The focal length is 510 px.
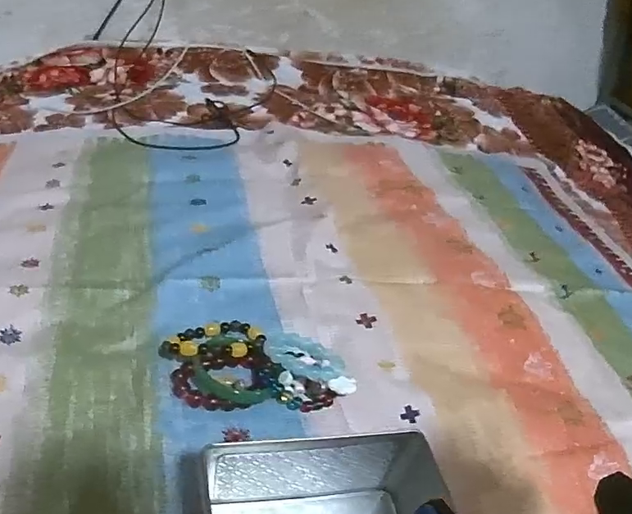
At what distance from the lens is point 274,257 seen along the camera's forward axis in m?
0.538

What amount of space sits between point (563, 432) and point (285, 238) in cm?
35.7

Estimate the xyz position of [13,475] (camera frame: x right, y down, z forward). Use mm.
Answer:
(-198, 140, 266)

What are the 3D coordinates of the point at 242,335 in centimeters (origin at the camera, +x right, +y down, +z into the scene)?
(-6.5, 6.9, 43.8)

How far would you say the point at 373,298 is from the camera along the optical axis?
51.3cm

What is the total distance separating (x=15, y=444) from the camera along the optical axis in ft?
0.945

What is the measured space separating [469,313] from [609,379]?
190 mm

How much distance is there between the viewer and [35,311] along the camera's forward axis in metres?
0.405

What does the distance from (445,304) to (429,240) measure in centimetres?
13.2

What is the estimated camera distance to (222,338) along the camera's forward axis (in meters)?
0.427

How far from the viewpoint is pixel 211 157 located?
72.8 cm

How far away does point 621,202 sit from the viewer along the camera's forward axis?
1028mm

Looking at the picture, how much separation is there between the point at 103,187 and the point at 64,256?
158 millimetres

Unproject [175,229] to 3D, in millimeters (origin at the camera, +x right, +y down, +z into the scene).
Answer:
(-157, -33, 558)

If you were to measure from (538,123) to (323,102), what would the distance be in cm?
55.7

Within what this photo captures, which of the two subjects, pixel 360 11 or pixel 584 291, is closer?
pixel 584 291

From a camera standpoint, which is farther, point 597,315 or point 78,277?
point 597,315

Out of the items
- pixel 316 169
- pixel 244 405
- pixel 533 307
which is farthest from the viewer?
pixel 316 169

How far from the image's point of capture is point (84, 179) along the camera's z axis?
0.622m

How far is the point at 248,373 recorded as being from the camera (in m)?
0.400

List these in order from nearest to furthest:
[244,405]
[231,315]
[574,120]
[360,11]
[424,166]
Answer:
1. [244,405]
2. [231,315]
3. [424,166]
4. [360,11]
5. [574,120]

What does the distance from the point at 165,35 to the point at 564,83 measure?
3.461 feet

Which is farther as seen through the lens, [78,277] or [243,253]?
[243,253]
